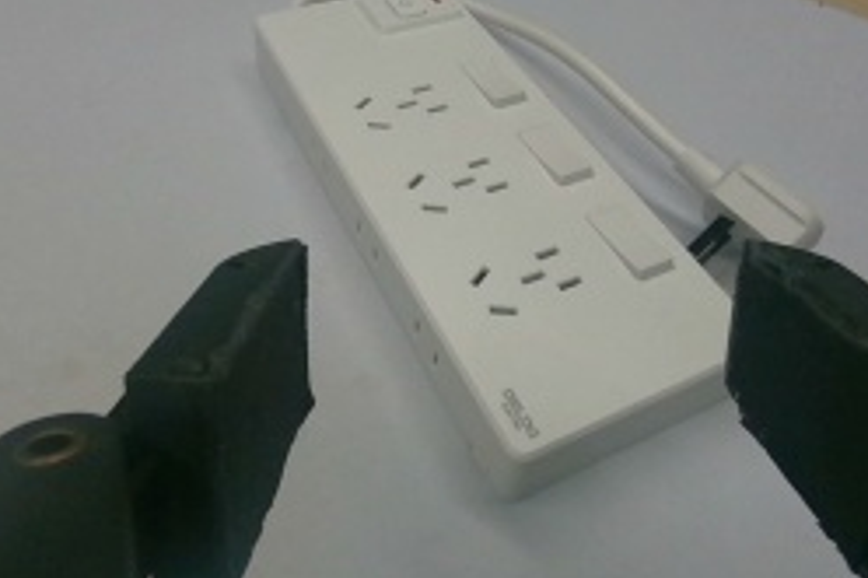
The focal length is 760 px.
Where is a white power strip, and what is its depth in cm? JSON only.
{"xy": [561, 310], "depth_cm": 21.9}
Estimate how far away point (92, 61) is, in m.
0.322
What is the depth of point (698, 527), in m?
0.205
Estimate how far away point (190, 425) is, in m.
0.069
